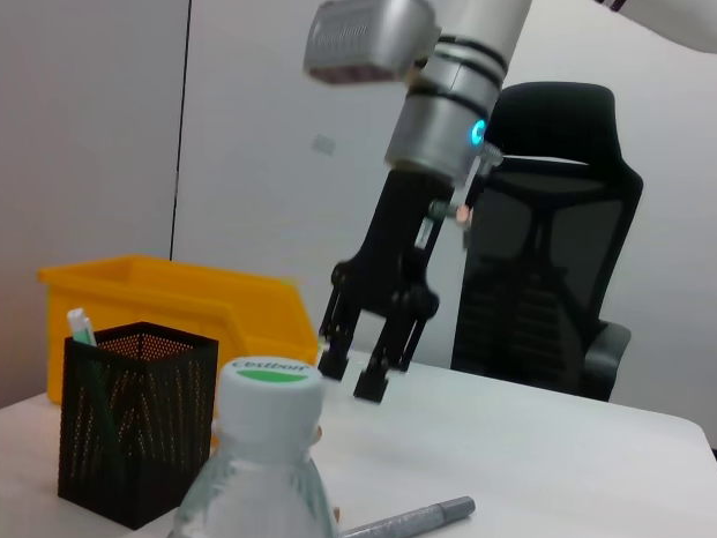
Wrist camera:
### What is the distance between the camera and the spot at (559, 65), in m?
Looks like 2.161 m.

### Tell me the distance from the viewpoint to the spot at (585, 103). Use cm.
169.9 cm from the camera.

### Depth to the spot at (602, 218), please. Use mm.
Approximately 1720 mm.

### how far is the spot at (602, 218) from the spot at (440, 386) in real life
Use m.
About 1.070 m.

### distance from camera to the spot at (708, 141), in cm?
It's roughly 217.1 cm from the lens.

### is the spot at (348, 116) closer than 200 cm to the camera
Yes

